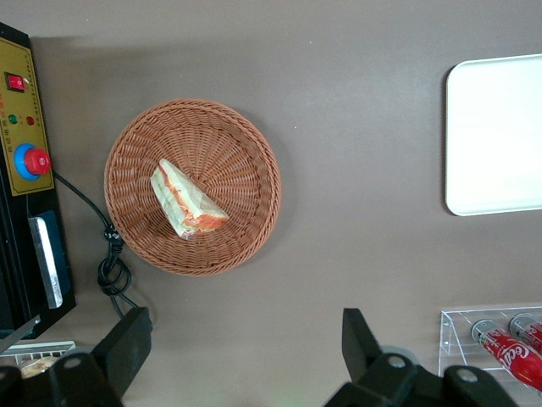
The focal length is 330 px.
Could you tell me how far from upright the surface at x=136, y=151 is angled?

35 degrees

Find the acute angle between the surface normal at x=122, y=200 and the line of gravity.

60 degrees

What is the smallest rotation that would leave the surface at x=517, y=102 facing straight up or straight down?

0 degrees

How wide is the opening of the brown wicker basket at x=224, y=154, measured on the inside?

10.7 inches

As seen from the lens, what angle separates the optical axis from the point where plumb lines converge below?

10 degrees

